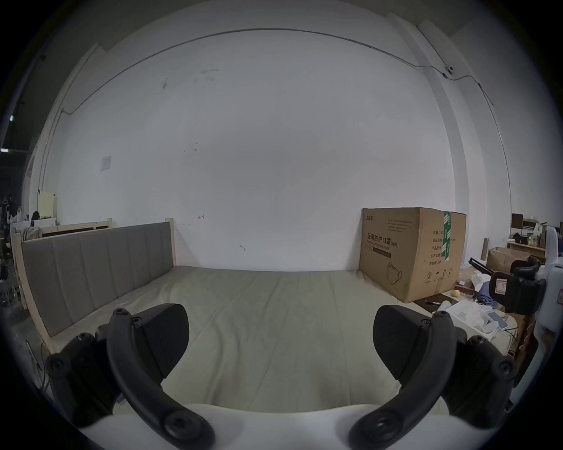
pixel (x=305, y=135) depth: 45.7 in
relative depth pixel (x=285, y=263) wrt pixel (x=354, y=291): 15.3 in
depth reading for pixel (x=364, y=263): 45.4 in
depth to pixel (x=196, y=117): 43.7 in
pixel (x=287, y=275) camera range: 43.9 in
